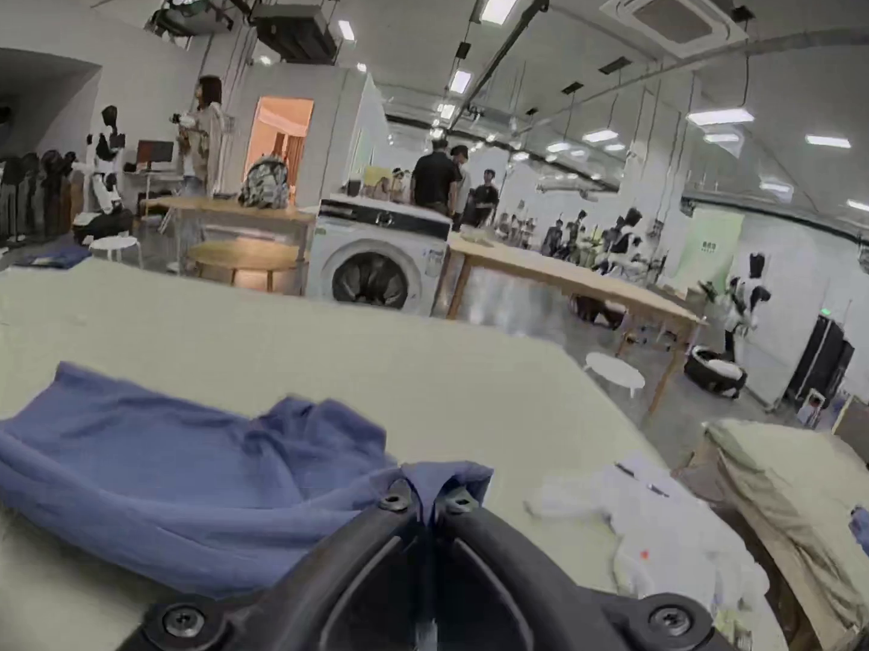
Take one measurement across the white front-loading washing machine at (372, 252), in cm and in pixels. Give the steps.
Real size ~ 58.1 cm
Endpoints: (311, 243), (442, 264)
Size in pixels = sqrt((442 - 311)**2 + (264 - 243)**2) = 133 px
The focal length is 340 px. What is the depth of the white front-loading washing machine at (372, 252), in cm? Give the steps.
Depth = focal length * real size / size in pixels = 340 * 58.1 / 133 = 148.5 cm
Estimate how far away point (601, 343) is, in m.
3.508
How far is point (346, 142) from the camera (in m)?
5.460
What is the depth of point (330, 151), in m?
5.487
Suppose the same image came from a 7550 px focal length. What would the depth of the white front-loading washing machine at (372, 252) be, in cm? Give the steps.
Depth = focal length * real size / size in pixels = 7550 * 58.1 / 133 = 3298.2 cm
